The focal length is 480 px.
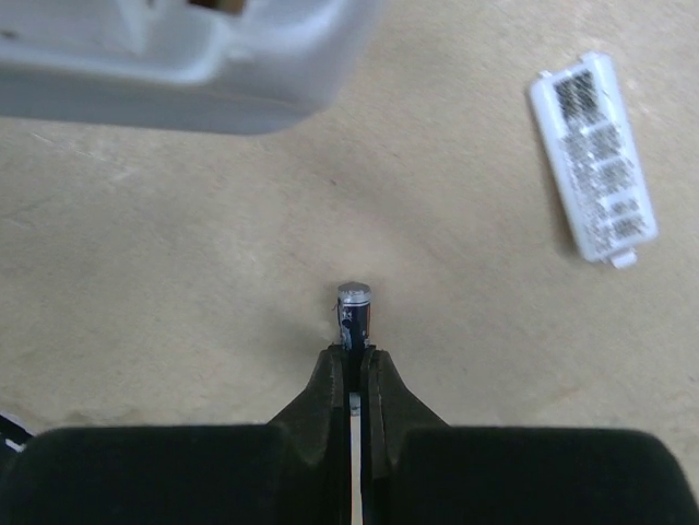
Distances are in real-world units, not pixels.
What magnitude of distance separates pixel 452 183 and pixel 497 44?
0.129ft

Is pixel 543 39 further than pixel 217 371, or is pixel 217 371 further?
pixel 217 371

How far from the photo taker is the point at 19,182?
0.137 metres

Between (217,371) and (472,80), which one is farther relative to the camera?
(217,371)

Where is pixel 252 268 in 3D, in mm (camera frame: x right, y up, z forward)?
(-30, -2, 148)

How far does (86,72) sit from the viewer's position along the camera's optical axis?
0.125m

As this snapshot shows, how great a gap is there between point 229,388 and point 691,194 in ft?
0.531

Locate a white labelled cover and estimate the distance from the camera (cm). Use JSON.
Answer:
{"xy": [594, 155], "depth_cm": 13.5}

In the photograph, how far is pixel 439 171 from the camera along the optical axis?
0.140 meters

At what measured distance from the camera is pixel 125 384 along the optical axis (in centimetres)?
15.9

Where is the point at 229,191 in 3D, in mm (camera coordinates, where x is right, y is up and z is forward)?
(-35, 21, 140)

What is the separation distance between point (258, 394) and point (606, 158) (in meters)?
0.132

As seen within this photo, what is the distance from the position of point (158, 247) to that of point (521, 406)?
134mm

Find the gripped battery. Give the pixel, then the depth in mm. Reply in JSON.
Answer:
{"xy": [354, 306], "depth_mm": 139}

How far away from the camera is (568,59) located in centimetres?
13.1

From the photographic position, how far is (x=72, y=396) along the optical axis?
160 millimetres

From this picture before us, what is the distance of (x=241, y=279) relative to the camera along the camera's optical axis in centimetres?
14.8

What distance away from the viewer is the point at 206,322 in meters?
0.153

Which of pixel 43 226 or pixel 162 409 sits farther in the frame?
pixel 162 409
